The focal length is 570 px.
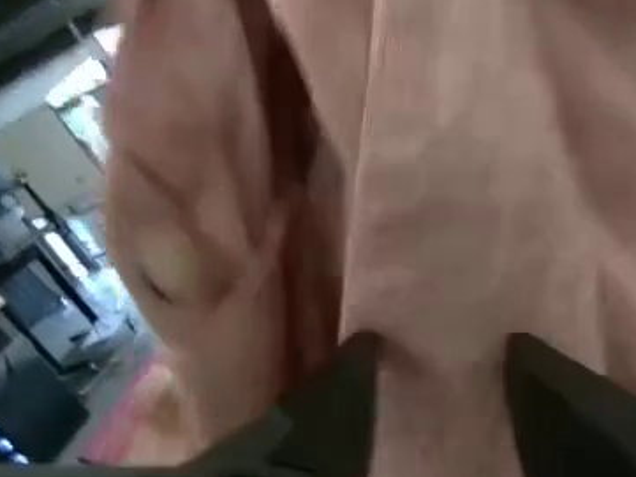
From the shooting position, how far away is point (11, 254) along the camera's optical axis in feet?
12.116

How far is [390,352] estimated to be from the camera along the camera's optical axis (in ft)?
0.347

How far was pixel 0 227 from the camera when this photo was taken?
3707mm

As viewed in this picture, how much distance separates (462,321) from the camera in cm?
10.4

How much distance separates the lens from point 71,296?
13.296 feet

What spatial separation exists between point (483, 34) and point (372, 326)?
0.203 feet

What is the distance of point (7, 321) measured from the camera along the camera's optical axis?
3.496 metres

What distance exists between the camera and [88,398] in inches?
140.82

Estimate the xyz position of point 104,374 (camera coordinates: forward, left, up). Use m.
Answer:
(3.765, 1.329, -0.861)

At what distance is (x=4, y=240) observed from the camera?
3.702 meters

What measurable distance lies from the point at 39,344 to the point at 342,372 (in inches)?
158.33

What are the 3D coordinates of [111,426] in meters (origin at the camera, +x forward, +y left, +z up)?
(3.001, 1.031, -0.958)

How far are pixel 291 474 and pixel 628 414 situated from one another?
0.139ft

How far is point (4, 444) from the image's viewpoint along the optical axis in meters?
3.021

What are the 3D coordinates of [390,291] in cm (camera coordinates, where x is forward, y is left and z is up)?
(10.5, -1.4, -1.0)
